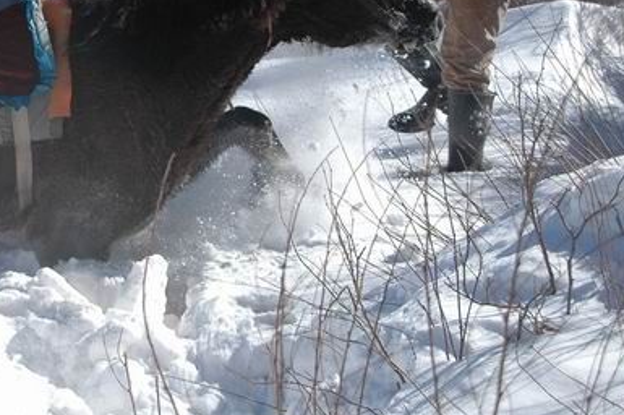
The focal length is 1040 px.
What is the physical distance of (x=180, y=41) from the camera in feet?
12.6

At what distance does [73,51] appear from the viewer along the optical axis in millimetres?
3838

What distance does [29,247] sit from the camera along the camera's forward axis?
390 centimetres

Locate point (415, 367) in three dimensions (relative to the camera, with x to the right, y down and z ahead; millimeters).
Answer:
(254, 400, 2763)

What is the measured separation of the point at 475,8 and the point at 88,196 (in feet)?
6.33

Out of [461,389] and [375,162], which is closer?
[461,389]

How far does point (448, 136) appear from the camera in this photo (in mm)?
4789

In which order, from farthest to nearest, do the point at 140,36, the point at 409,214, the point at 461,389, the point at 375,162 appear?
the point at 375,162 → the point at 140,36 → the point at 409,214 → the point at 461,389

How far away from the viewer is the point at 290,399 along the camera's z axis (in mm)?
2737

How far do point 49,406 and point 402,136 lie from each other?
117 inches

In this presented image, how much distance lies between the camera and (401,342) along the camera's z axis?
2.91 m

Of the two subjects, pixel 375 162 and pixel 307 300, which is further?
pixel 375 162

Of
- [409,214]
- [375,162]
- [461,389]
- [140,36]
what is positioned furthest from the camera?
[375,162]

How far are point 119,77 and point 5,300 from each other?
982 millimetres

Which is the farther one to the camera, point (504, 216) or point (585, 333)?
point (504, 216)

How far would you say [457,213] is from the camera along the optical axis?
354cm

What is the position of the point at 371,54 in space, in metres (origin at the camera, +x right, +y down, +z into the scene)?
(0.28, -0.72, 4.97)

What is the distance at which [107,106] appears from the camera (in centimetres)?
385

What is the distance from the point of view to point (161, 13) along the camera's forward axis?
384 centimetres

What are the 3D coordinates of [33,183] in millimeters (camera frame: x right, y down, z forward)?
(-1041, -83, 3822)

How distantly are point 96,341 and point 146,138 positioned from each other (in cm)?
105

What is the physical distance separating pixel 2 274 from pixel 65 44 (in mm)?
890

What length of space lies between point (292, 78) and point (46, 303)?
2.75m
